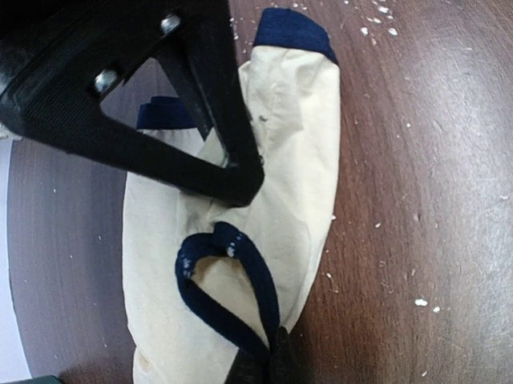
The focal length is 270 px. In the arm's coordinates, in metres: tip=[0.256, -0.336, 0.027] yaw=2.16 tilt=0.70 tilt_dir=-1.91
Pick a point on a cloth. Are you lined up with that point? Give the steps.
Cloth: pixel (291, 78)
Spot straight below the gripper: (284, 326)
Offset right in the image ≈ 0.009 m
Offset up in the image ≈ 0.105 m
Image right, in the arm's axes = (cos(yaw), sin(yaw)) = (cos(2.16), sin(2.16)) = (-0.556, 0.831)
Image up, in the arm's axes = (-sin(yaw), cos(yaw)) = (-0.831, -0.556)
Move = offset right * image right + offset up * image up = 0.009 * (-0.556, 0.831) + 0.105 * (-0.831, -0.556) = (-0.092, -0.051) m
Goal = tip + move = (0.256, -0.336) + (-0.092, -0.051) = (0.164, -0.387) m
Length of the move = sqrt((-0.092)^2 + (-0.051)^2) = 0.105 m
Lined up (within 0.02 m)? 0.105 >= 0.02, so no
